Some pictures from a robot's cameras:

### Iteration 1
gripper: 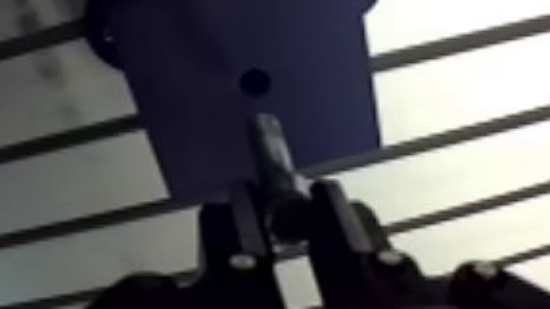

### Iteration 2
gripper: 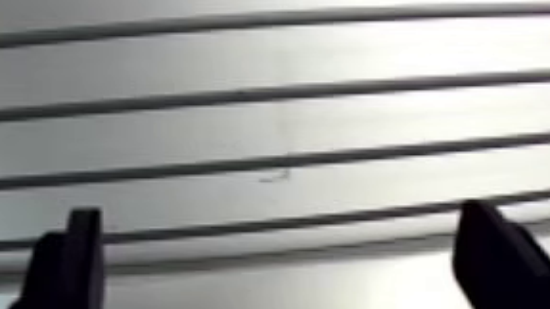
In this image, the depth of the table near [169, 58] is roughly 45.1 centimeters.
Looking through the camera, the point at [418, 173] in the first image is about 35.3 centimeters away.
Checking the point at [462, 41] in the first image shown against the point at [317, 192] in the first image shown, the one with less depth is the point at [317, 192] in the first image shown.
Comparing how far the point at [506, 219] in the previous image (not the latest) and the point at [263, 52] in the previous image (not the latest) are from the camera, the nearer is the point at [263, 52] in the previous image (not the latest).
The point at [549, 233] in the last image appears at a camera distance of 56.0 centimeters.
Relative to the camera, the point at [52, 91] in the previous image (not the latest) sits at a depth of 29.7 centimeters.
